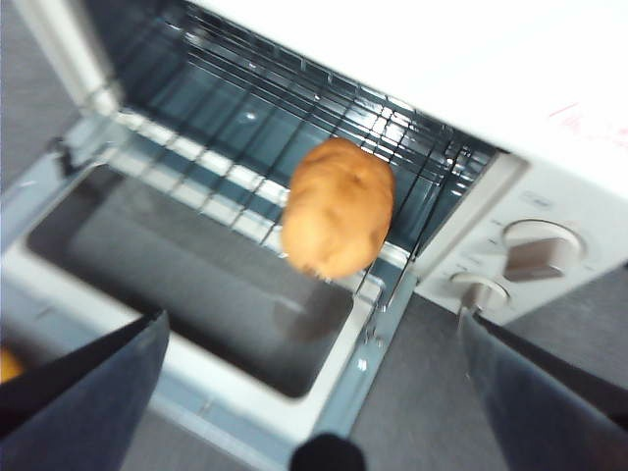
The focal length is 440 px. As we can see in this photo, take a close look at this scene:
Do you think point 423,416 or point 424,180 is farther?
point 424,180

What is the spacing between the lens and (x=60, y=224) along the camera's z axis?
1.140ft

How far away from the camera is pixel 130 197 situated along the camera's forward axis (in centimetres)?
36.3

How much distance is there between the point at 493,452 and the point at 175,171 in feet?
1.024

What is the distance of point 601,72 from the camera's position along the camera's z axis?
7.36 inches

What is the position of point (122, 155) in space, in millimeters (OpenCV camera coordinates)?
(-160, -63, 356)

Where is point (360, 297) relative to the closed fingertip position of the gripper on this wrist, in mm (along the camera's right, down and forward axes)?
(28, 19, 178)

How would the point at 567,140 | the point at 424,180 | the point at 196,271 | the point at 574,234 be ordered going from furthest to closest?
the point at 424,180 > the point at 196,271 > the point at 574,234 > the point at 567,140

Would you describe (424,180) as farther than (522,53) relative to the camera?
Yes

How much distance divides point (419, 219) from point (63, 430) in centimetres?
30.1

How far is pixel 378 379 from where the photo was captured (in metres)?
0.329

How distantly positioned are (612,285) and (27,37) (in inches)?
22.71

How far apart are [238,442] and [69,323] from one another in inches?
5.34

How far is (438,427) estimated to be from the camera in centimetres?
31.9

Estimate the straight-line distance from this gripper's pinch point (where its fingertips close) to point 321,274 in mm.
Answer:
101

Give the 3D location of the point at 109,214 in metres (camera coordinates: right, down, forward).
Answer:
(-0.170, -0.016, 0.356)

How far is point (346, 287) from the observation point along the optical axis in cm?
32.5

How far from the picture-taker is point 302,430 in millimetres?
272

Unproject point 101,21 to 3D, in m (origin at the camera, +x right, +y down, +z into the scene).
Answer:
(-0.145, -0.140, 0.292)

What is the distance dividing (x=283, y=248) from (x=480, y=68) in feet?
0.421

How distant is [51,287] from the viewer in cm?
30.0

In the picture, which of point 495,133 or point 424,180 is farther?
point 424,180

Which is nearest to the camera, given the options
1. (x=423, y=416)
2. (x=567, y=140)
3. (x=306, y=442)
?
(x=567, y=140)

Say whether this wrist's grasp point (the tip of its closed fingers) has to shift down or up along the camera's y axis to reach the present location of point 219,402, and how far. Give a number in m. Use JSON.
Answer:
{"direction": "down", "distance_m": 0.078}

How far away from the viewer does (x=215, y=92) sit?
386 millimetres

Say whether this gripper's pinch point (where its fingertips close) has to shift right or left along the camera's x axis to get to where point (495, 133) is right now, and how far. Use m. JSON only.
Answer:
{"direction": "right", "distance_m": 0.068}

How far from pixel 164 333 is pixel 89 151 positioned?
0.304 m
